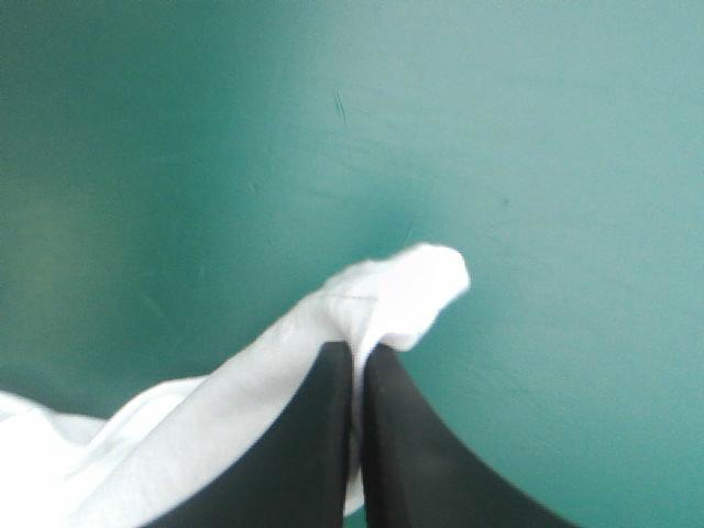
Pixel (417, 512) sits 6 centimeters from the camera.
The distance between the lens and pixel (485, 326) is 22 centimeters.
From the viewpoint of this photo, pixel (237, 308) is 22 centimeters away.
In camera coordinates, pixel (646, 242) has a depth of 21 centimeters.
